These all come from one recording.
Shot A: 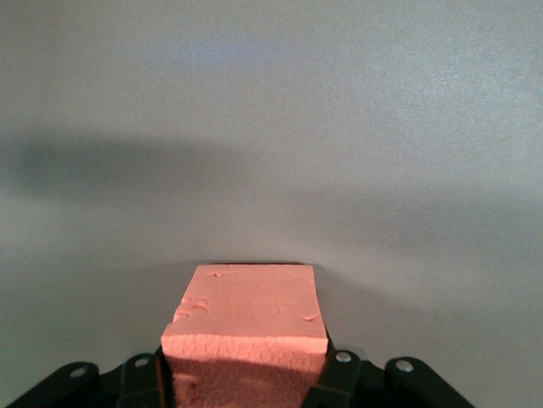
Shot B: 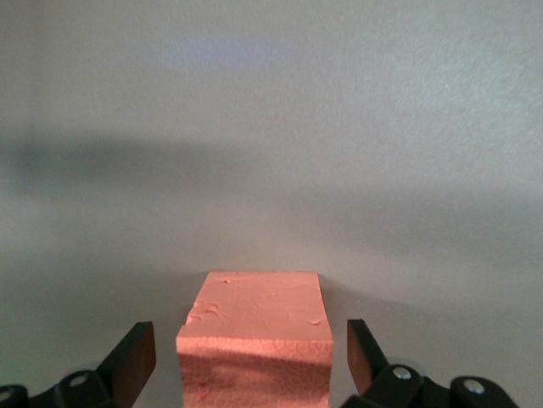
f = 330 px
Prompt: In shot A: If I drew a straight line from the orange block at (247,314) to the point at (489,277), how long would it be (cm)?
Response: 13.5 centimeters

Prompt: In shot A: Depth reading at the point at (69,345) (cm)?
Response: 20.1 centimeters

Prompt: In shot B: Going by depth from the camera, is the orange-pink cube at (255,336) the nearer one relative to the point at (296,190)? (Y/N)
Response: Y

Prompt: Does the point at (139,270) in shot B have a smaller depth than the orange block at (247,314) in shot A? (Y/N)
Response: N

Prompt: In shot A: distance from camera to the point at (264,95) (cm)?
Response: 16.0 centimeters

